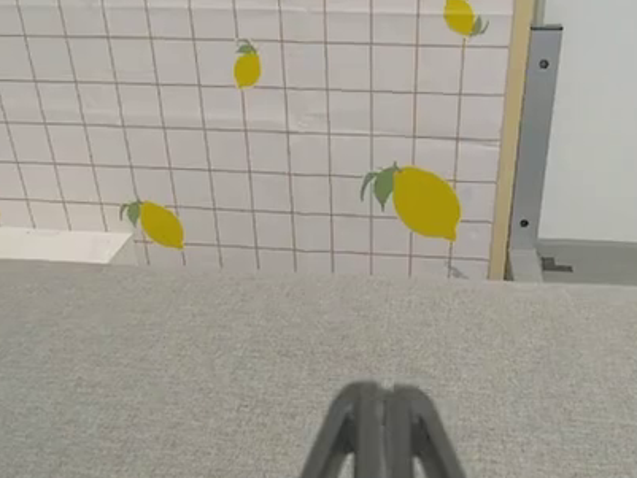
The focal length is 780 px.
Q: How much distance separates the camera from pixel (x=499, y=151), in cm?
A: 88.7 centimeters
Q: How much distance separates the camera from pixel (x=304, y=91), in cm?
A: 89.7 centimeters
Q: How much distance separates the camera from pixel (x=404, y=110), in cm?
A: 88.6 centimeters
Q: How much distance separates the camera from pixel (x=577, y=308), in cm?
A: 41.5 centimeters
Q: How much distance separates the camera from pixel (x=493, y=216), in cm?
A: 92.0 centimeters
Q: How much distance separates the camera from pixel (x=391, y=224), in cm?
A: 94.6 centimeters
